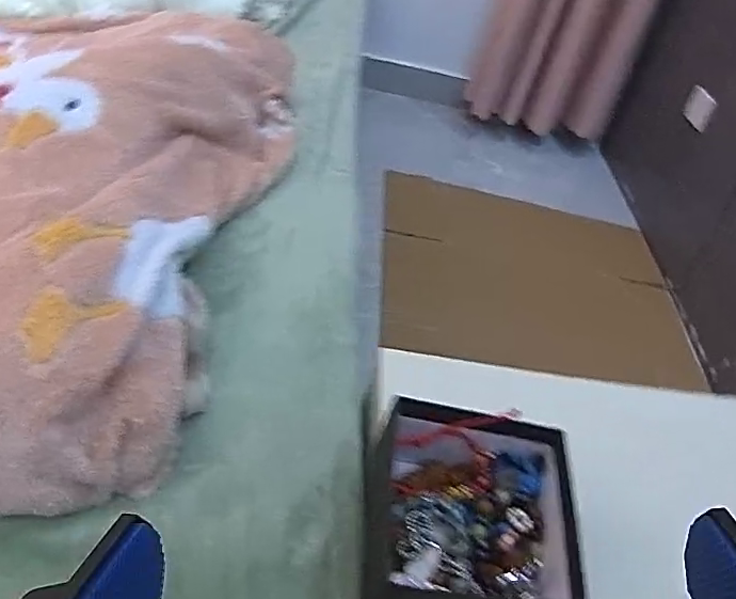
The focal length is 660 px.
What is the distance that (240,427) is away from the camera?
1.316 feet

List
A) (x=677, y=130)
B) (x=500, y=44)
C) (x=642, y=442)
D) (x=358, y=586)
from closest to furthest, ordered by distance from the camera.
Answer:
(x=358, y=586) < (x=642, y=442) < (x=677, y=130) < (x=500, y=44)

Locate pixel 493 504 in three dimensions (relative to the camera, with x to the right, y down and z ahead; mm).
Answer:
(71, 117, 359)

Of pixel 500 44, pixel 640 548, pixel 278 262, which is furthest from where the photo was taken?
pixel 500 44

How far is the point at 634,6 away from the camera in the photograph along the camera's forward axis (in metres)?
1.554

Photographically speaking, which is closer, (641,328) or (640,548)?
(640,548)

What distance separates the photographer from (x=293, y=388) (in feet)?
1.429

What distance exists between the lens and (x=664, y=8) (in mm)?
1615

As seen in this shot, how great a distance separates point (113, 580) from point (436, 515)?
0.276 m

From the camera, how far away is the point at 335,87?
79.8 centimetres

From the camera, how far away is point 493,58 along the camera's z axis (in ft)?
5.466

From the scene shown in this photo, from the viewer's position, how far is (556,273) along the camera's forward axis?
1.388 m

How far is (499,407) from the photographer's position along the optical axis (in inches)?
18.02

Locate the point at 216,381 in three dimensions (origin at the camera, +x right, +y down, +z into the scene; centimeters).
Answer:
(-10.1, 5.3, 42.4)

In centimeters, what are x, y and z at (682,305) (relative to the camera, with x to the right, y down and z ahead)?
(71.8, 0.9, 138.4)

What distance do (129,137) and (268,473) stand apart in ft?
0.934

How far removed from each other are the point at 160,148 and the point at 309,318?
0.612 feet

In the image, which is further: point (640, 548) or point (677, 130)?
point (677, 130)

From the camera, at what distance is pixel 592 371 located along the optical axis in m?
1.183

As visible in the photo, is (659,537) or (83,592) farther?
(659,537)

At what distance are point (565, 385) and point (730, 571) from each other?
0.413 m

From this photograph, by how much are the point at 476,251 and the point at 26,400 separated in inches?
45.89

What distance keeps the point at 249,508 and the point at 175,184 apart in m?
0.259
